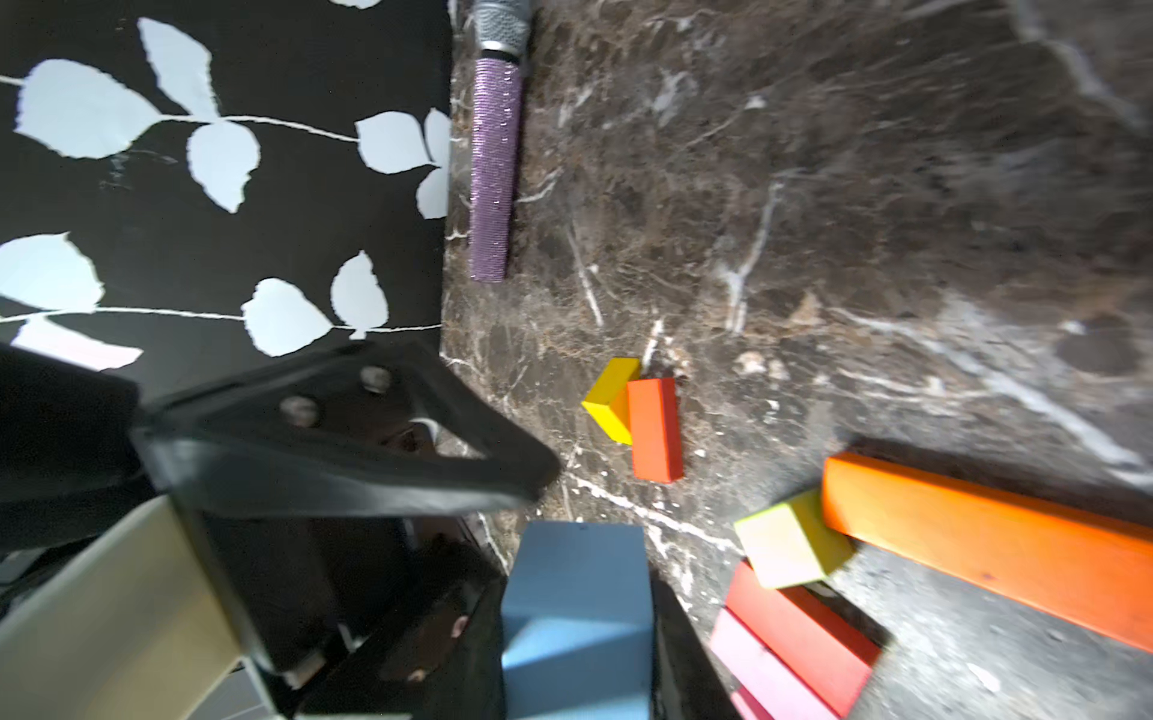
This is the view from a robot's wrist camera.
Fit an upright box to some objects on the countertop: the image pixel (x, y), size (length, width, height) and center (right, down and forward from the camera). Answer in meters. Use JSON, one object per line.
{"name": "yellow-green block", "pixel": [789, 543], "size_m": [0.032, 0.030, 0.030], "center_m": [0.100, 0.074, 0.181]}
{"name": "orange block", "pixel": [657, 451], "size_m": [0.058, 0.026, 0.015], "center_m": [0.052, 0.041, 0.256]}

